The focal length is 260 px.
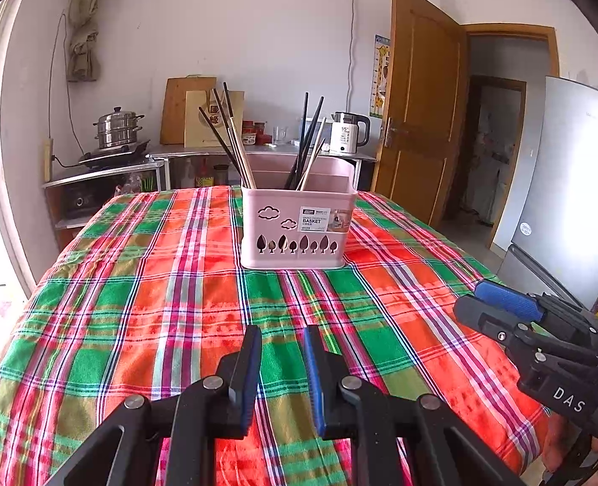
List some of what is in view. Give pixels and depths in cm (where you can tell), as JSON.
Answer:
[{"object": "metal shelf", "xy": [254, 152]}, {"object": "wooden door", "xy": [419, 108], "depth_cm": 133.5}, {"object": "steamer pot", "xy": [118, 129], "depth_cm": 101.8}, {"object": "fridge", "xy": [575, 189]}, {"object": "pink utensil basket", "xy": [296, 222], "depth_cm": 32.8}, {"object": "plaid tablecloth", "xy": [186, 307], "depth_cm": 25.8}]

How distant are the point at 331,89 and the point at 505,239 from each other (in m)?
2.385

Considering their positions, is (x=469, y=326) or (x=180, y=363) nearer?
(x=469, y=326)

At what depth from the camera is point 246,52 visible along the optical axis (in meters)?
1.299

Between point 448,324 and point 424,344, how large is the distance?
60 mm

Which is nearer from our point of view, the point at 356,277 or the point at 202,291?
the point at 202,291

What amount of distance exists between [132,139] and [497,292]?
153.2 centimetres

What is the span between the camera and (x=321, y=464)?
0.133m

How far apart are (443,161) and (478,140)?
1956mm

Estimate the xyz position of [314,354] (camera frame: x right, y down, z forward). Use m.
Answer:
(0.006, 0.042, 0.091)

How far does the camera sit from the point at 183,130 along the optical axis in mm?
1360

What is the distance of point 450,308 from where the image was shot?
1.004 ft

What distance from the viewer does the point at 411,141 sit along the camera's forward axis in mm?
1427

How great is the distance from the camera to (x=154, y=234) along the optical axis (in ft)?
1.295

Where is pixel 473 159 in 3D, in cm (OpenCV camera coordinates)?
(237.4, -118.1, 282.0)

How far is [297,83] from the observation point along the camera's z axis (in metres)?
1.481

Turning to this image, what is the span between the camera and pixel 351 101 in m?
1.631

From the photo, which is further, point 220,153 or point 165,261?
point 220,153
